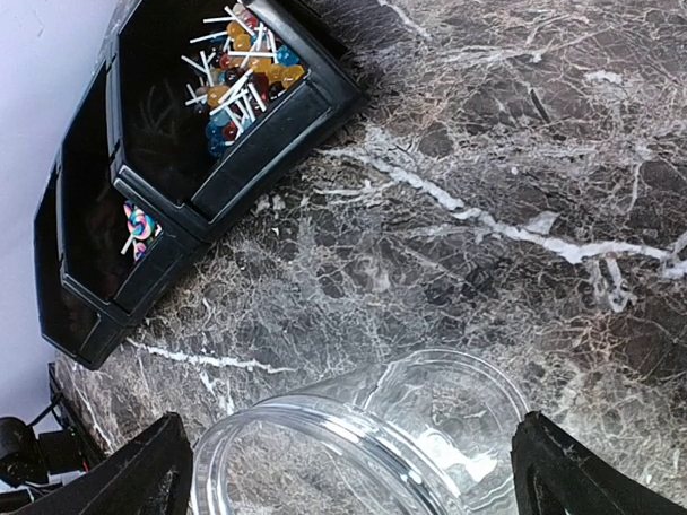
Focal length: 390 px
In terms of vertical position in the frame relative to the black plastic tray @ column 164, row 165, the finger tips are further down.
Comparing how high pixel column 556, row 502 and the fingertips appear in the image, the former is lower.
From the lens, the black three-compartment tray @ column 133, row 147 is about 7 inches away.
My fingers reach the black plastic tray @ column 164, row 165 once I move 4 inches left, 2 inches up and 6 inches forward.
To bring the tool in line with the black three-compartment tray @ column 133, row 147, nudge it left.
